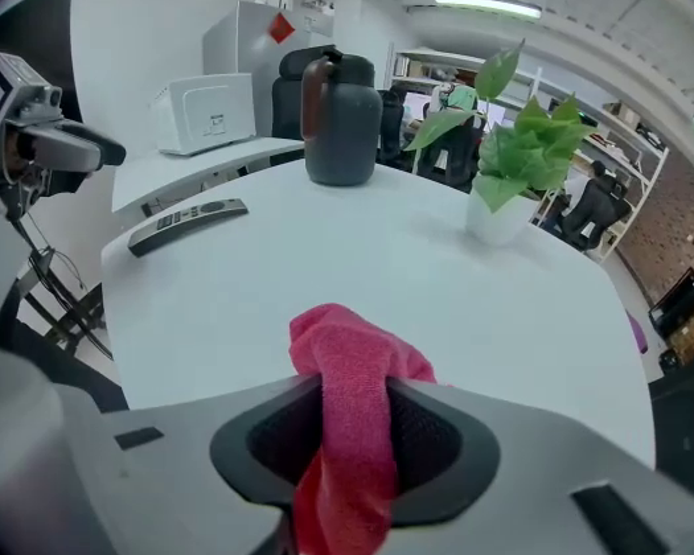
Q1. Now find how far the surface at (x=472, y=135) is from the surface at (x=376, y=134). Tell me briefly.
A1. It comes to 1.513 m.

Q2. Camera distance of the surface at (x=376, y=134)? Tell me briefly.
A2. That's 0.297 m.

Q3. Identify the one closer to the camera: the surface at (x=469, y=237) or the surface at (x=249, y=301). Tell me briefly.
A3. Looks like the surface at (x=249, y=301).

